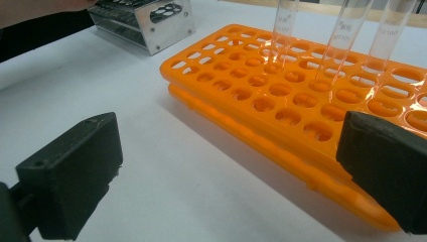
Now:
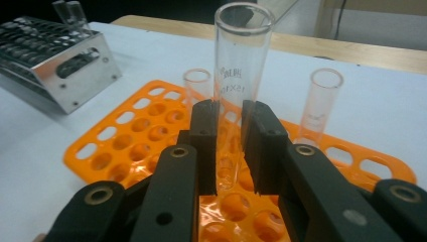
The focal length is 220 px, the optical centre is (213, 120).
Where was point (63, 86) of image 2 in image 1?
[153, 30]
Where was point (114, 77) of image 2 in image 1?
[189, 31]
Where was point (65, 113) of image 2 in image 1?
[150, 54]
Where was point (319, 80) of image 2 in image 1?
out of view
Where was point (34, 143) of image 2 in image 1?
[127, 72]
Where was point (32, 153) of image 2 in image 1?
[126, 78]
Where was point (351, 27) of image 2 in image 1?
out of view
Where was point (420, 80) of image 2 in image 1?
out of view
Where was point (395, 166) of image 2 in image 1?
out of view
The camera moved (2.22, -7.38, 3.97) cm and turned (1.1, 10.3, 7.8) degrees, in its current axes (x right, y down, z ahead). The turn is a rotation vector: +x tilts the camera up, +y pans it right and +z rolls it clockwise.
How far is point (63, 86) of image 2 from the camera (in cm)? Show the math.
Match in image 1: (153, 30)
Lens distortion: small
Without the rotation = (153, 30) rotated by (-1.1, -10.3, -7.8) degrees = (96, 41)
Disparity in y = 41 − 86 = -45 px
Pixels from centre = 41 − 120 = -79 px
Depth = (focal length × move down − pixels from centre × move ahead) / disparity = (220 × (-7.38) − (-79) × 3.97) / (-45) = (-1623.6 − (-313.63)) / (-45) = -1309.97 / (-45) = 29.1 cm
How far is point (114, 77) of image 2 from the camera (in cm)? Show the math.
Match in image 1: (189, 31)
Lens distortion: small
Without the rotation = (189, 31) rotated by (-1.1, -10.3, -7.8) degrees = (136, 39)
Disparity in y = 39 − 77 = -38 px
Pixels from centre = 39 − 120 = -81 px
Depth = (focal length × move down − pixels from centre × move ahead) / disparity = (220 × (-7.38) − (-81) × 3.97) / (-38) = (-1623.6 − (-321.57)) / (-38) = -1302.03 / (-38) = 34.3 cm
